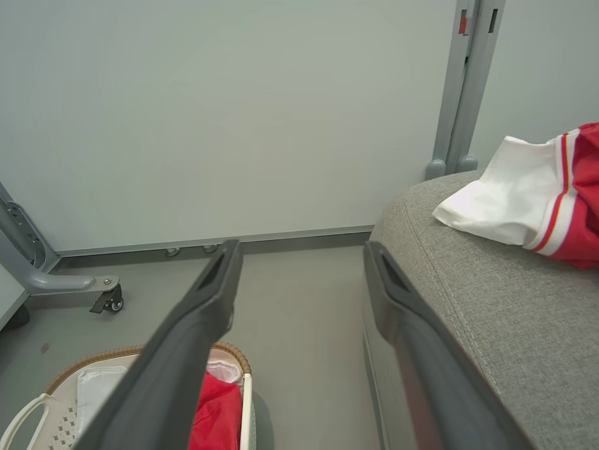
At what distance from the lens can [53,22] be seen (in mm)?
471

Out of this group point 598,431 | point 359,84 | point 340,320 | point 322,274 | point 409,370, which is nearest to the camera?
point 409,370

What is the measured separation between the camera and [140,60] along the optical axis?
0.513 meters

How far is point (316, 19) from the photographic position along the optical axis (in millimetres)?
488

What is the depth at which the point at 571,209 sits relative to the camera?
0.211m

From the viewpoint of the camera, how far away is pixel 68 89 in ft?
1.756

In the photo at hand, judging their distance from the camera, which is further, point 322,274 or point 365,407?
point 322,274

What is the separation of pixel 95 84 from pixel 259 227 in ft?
1.404

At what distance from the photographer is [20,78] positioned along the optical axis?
0.519m

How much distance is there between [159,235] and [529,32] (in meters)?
0.846

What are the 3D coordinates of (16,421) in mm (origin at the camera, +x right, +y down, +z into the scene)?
(-350, 243, 351)

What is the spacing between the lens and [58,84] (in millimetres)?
529

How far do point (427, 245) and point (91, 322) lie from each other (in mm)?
731

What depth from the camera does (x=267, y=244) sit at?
827 millimetres

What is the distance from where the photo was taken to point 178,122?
0.581 m

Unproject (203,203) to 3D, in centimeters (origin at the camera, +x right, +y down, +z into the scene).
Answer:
(-21.9, -4.9, 69.0)

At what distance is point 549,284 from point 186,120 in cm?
58.9

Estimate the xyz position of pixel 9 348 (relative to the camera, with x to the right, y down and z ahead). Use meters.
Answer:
(-0.644, 0.274, 0.636)

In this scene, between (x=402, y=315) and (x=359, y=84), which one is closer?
(x=402, y=315)

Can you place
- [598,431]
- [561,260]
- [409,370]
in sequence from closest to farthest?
[409,370]
[598,431]
[561,260]

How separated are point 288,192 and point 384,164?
0.213 meters

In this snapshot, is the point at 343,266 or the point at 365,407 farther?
the point at 343,266

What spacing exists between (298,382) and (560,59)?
0.729 meters
